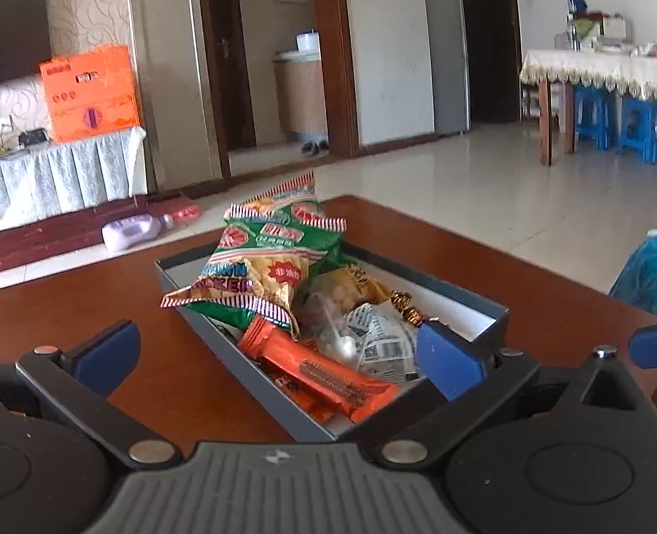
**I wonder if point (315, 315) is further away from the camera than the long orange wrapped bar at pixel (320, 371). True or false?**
true

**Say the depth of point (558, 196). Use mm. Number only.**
2177

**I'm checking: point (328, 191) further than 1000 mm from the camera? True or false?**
true

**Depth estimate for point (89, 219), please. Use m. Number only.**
1.900

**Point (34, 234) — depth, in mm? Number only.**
1767

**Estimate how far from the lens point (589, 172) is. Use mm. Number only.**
2557

